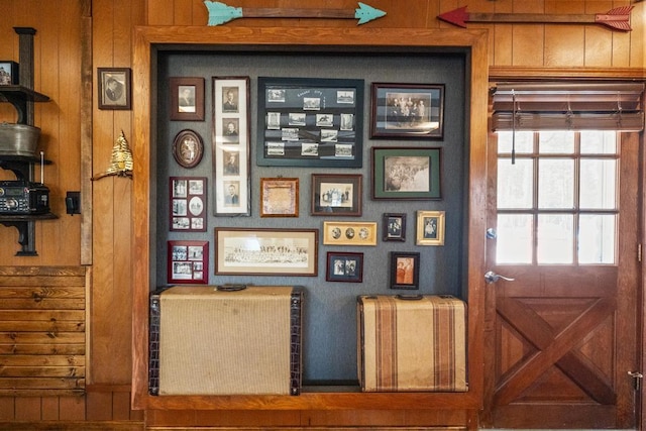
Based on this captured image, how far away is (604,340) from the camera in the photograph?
7.04ft

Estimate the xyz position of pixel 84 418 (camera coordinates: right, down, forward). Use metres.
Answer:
(-1.42, 1.20, 2.14)

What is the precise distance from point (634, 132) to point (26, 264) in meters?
3.67

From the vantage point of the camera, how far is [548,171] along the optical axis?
2143 mm

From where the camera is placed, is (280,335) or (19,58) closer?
(280,335)

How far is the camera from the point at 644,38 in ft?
6.47

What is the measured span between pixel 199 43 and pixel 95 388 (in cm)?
204

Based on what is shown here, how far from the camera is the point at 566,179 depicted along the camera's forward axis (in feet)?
7.04

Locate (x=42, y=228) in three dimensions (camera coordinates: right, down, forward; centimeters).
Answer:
(-168, 8, 216)

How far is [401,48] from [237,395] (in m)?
1.96

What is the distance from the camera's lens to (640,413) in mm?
2117

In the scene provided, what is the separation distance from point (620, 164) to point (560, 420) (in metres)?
1.56

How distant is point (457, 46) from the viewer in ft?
6.08

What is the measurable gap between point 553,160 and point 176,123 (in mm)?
2191

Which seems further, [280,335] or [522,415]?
[522,415]

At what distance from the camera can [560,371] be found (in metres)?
2.15

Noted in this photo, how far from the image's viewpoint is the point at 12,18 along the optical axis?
2.15 m

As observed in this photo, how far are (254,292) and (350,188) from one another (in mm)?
751

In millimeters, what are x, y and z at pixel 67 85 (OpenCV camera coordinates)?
(-1528, -778, 2154)

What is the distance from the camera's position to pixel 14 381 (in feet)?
6.99
